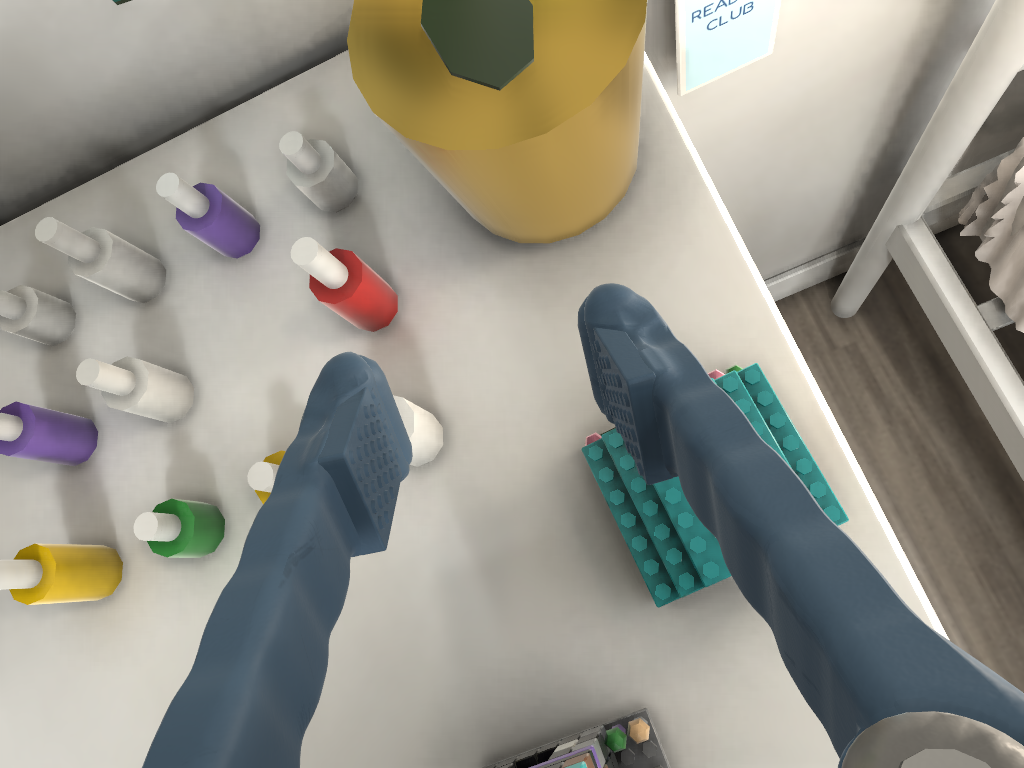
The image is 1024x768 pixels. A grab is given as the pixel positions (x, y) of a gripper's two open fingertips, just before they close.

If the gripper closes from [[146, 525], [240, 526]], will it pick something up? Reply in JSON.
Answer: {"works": true}

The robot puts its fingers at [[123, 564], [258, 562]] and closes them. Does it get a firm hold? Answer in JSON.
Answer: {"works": false, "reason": "slips"}

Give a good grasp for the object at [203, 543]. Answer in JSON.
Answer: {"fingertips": [[186, 592], [201, 468]]}

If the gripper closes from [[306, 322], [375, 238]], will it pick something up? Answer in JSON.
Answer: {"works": true}

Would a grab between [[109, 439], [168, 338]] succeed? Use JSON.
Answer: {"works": true}

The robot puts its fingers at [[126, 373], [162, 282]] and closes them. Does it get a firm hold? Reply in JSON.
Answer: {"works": false, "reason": "finger_hits_object"}

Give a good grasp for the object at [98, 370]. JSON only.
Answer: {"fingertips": [[121, 435], [158, 341]]}

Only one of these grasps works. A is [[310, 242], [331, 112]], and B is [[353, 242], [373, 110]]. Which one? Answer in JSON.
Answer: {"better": "A", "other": "slips"}

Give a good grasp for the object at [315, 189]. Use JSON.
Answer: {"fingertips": [[289, 210], [358, 144]]}

